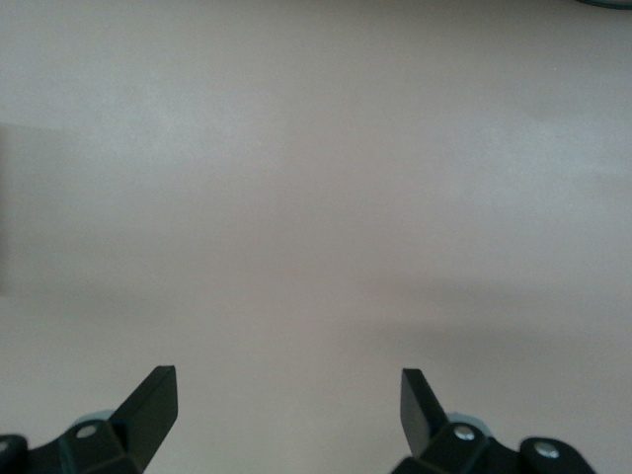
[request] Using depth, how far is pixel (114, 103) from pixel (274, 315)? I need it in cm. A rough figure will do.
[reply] Approx. 38 cm.
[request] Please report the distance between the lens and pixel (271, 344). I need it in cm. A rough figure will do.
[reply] Approx. 59 cm.
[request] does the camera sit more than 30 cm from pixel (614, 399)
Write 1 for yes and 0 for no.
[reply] 1
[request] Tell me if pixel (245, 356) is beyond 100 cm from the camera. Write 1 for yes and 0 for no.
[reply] 0
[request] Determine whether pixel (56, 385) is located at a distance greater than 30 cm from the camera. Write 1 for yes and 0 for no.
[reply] 1
